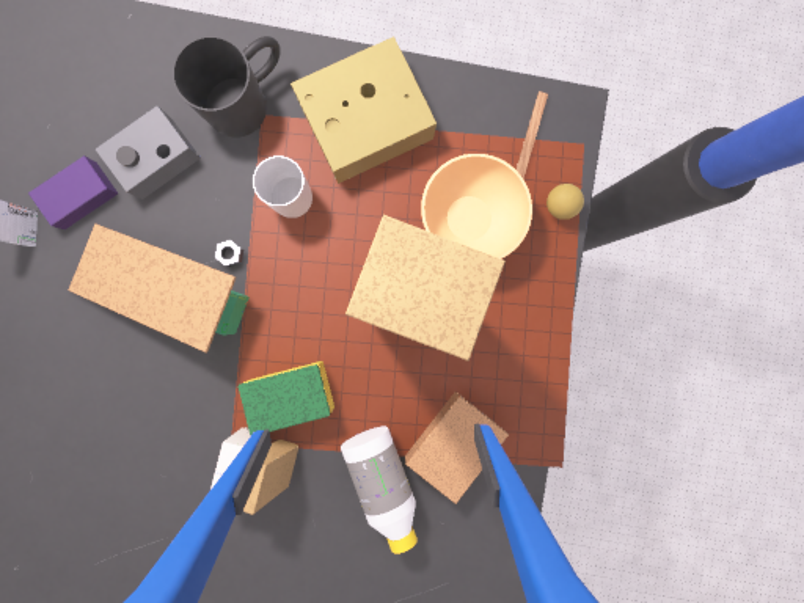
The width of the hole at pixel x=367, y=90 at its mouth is 1.7 cm.
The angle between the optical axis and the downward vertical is 3°.
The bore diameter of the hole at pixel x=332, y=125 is 1.7 cm.
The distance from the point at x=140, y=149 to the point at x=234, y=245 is 14.2 cm.
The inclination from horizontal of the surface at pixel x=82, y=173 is 1°.
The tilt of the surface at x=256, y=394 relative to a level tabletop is 0°.
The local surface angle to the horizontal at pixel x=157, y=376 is 0°.
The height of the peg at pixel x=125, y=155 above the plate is 0.8 cm.
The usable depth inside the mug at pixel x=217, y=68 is 7.1 cm.
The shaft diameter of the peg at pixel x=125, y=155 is 2.1 cm.
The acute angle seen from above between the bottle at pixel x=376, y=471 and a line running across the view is 69°.
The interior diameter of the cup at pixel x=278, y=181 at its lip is 5.0 cm.
